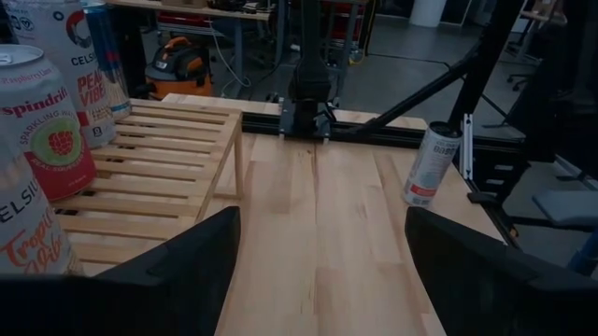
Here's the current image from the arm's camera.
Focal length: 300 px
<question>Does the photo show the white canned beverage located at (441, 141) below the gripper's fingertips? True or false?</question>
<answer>False.</answer>
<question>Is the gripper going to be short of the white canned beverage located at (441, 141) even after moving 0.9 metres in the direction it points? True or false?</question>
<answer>False</answer>
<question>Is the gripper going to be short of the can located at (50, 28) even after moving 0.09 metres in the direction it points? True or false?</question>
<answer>True</answer>
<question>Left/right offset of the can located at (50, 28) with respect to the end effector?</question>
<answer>It comes to 9.1 inches left.</answer>
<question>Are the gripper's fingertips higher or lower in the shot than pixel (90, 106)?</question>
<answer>In the shot, the gripper's fingertips appear lower than pixel (90, 106).</answer>
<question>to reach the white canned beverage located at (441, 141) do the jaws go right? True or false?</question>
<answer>True</answer>
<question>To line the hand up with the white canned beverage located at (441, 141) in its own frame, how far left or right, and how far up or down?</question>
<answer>It's 8.5 inches right and 2.6 inches down in the gripper's frame.</answer>
